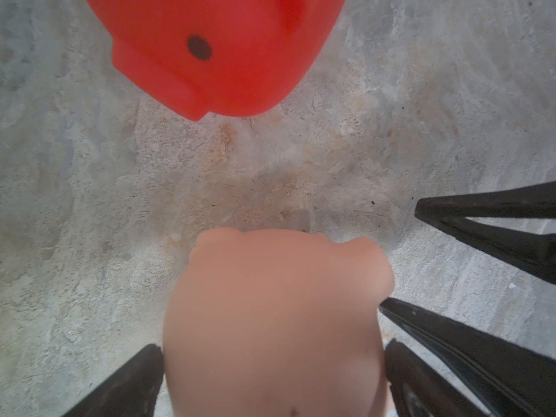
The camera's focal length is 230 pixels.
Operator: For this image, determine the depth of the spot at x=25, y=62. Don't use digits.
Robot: One hundred thirty millimetres.
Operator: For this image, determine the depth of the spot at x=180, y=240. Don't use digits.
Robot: One hundred fifty-two millimetres.
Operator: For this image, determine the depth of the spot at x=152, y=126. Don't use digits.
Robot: One hundred forty-three millimetres.
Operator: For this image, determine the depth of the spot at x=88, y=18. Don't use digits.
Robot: One hundred thirty-three millimetres.
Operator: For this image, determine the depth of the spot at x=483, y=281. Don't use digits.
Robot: One hundred ninety-seven millimetres.
